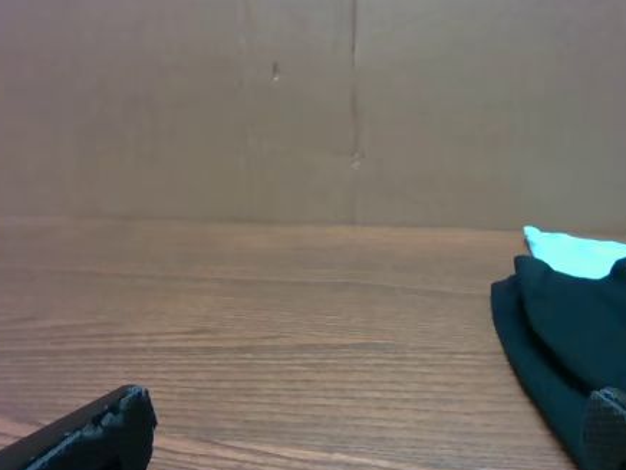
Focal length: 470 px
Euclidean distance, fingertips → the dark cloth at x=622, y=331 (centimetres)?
about 34.5 cm

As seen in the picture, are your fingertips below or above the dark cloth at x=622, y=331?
below

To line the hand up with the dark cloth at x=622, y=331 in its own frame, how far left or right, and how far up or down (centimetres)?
right by 20.2 cm, down by 14.7 cm

